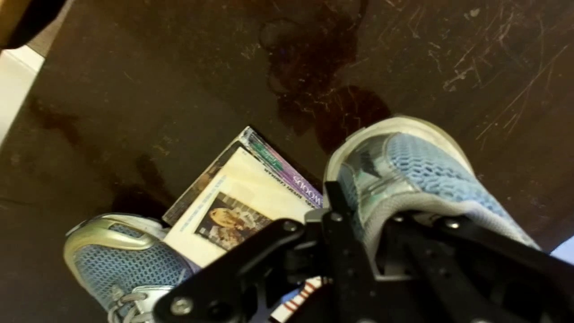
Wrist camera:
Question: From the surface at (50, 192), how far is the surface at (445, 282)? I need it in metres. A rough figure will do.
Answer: around 0.37 metres

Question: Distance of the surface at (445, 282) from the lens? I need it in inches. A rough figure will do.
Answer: around 3 inches

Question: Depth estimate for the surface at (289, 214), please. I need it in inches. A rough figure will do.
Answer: around 11 inches

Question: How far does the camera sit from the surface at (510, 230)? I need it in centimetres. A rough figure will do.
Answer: around 12 centimetres

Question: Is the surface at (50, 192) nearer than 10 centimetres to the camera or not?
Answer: no

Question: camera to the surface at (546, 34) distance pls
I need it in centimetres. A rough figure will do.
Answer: around 27 centimetres

